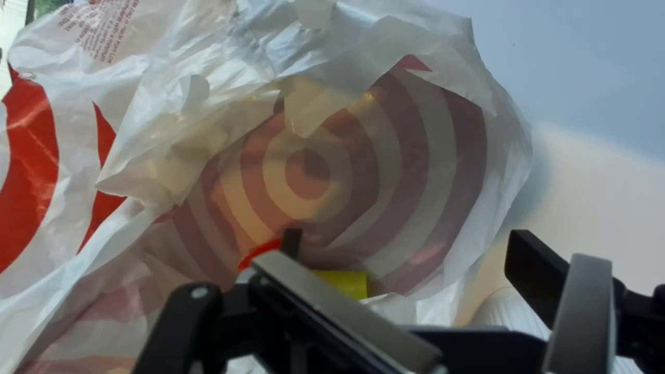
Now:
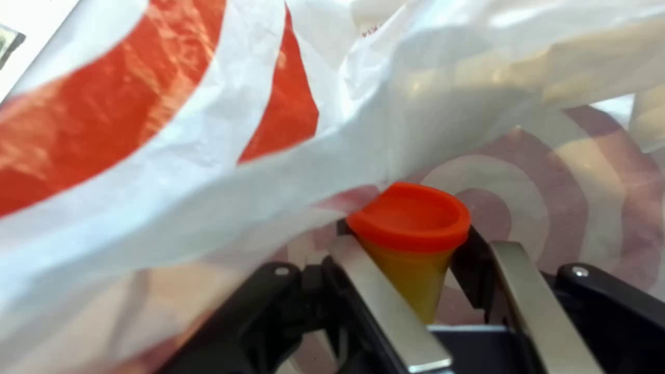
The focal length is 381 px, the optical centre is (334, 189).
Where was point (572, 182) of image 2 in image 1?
[359, 122]
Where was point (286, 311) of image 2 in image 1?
on the gripper
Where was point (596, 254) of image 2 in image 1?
[388, 169]
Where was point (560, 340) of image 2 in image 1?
on the gripper
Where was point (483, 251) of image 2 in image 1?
on the gripper
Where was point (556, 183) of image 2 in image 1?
[349, 126]
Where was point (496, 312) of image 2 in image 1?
on the gripper
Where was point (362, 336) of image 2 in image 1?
on the gripper
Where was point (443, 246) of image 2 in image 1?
moved
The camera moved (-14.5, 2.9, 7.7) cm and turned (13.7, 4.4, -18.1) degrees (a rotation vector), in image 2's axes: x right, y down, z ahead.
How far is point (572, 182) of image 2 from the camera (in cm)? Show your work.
Same point in image 1: (359, 122)
Lens distortion: small
Corrected for the turn = (359, 122) rotated by (-13.7, -4.4, 18.1) degrees = (335, 219)
Disparity in x = 335 − 572 = -237 px
Pixels from centre = 335 − 334 = 1 px
Depth = (focal length × move right − pixels from centre × move ahead) ÷ disparity = (381 × (-14.5) − 1 × 7.7) ÷ (-237) = (-5524.5 − 7.7) ÷ (-237) = -5532.2 ÷ (-237) = 23.3 cm
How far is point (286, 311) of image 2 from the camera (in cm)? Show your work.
Same point in image 1: it moves with the camera, so can't triangulate
Depth by eye ≈ 10.7 cm
